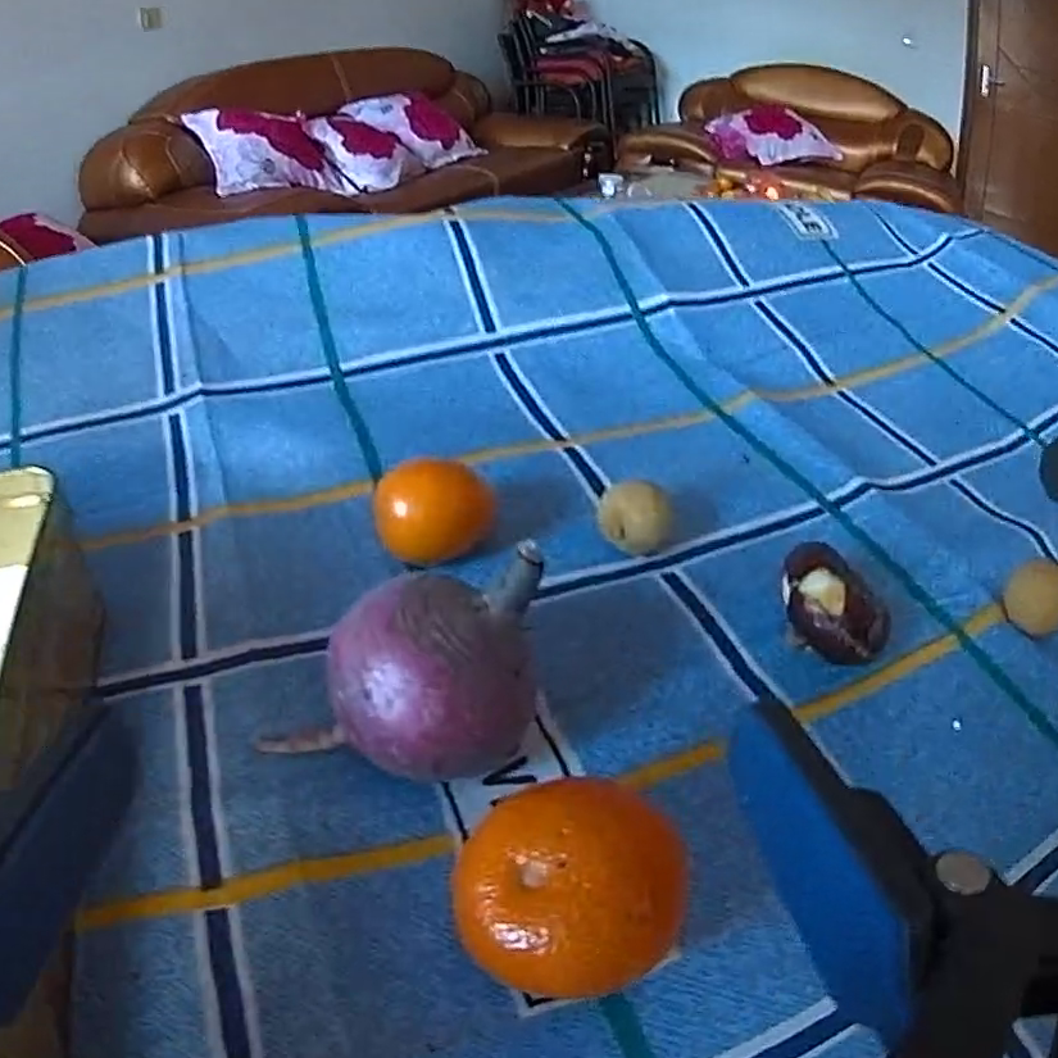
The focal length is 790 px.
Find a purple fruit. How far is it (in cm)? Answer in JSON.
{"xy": [434, 684], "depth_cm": 16.7}
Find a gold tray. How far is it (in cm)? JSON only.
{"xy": [42, 543], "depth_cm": 19.7}
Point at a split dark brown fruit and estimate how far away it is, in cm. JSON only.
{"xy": [834, 603], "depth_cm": 19.4}
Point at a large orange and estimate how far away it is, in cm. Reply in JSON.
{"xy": [568, 889], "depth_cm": 12.5}
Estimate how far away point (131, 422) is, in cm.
33.3
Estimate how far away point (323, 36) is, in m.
2.971
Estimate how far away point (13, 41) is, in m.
1.961
